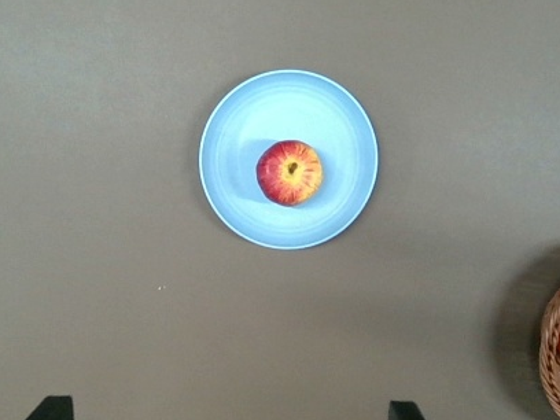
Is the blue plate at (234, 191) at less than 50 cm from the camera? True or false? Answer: false
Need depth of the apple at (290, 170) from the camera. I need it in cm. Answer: Somewhere near 55.6 cm.
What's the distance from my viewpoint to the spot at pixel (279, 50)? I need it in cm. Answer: Its depth is about 60.7 cm.
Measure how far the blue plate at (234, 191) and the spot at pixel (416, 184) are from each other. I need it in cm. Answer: Looks like 21.4 cm.
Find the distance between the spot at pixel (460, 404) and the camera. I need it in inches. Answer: It's roughly 26.2 in from the lens.
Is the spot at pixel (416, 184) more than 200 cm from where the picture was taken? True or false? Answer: false
